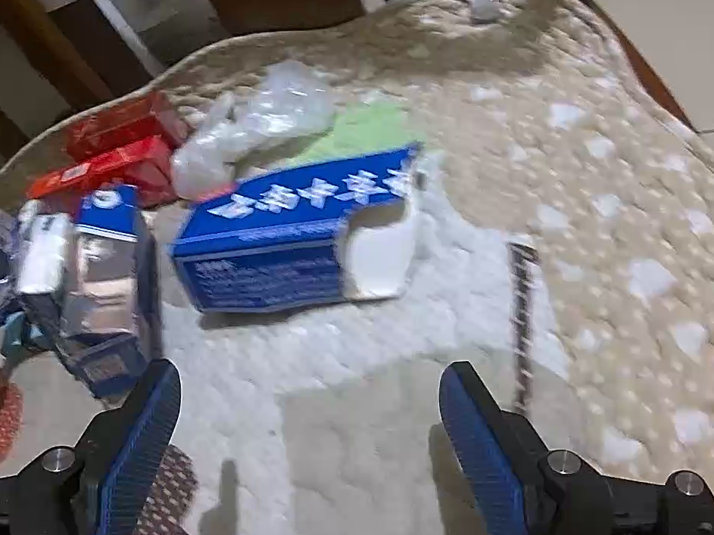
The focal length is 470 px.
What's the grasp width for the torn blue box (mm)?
63
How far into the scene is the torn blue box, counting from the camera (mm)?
176
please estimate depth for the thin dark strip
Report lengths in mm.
154
